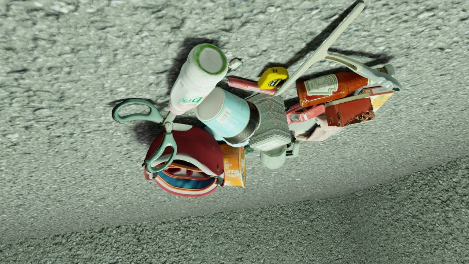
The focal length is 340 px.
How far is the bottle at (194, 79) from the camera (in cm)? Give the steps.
Endpoints: (220, 49), (168, 108)
Actual size ≈ 14.5 cm
Apparent size = √((220 - 168)² + (108 - 49)²) = 79 px
Depth = focal length · actual size / apparent size = 340 · 14.5 / 79 = 62.4 cm
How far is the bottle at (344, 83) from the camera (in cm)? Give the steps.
Endpoints: (297, 95), (393, 70)
Actual size ≈ 21.8 cm
Apparent size = √((393 - 297)² + (95 - 70)²) = 99 px
Depth = focal length · actual size / apparent size = 340 · 21.8 / 99 = 74.9 cm
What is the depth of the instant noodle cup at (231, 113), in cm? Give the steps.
Endpoints: (207, 96), (253, 134)
Actual size ≈ 13.0 cm
Apparent size = √((253 - 207)² + (134 - 96)²) = 60 px
Depth = focal length · actual size / apparent size = 340 · 13.0 / 60 = 73.7 cm
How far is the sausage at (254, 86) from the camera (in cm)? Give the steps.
Endpoints: (225, 80), (275, 92)
Actual size ≈ 10.8 cm
Apparent size = √((275 - 225)² + (92 - 80)²) = 51 px
Depth = focal length · actual size / apparent size = 340 · 10.8 / 51 = 72.0 cm
